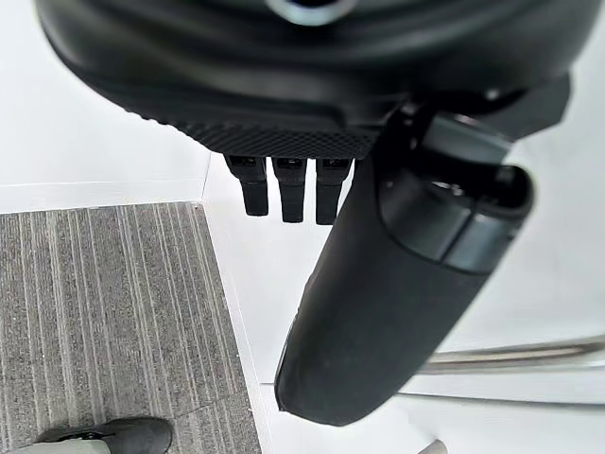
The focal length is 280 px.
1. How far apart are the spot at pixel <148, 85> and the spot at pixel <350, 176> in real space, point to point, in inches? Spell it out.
Five inches.
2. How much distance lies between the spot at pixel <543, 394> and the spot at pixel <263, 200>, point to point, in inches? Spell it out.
Six inches.
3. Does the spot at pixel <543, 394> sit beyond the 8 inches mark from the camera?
Nope.
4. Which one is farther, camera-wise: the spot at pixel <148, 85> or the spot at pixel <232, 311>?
The spot at pixel <232, 311>.
